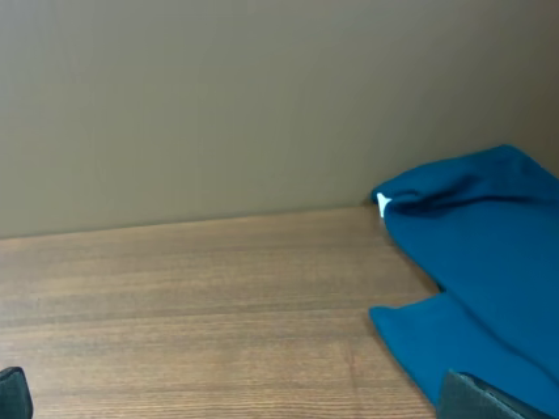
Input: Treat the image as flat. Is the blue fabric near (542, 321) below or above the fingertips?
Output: Above.
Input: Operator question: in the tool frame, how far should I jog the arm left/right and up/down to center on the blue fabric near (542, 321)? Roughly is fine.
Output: 10 inches right, then 5 inches down.
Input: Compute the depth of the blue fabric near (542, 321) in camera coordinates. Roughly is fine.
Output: Roughly 13 inches.
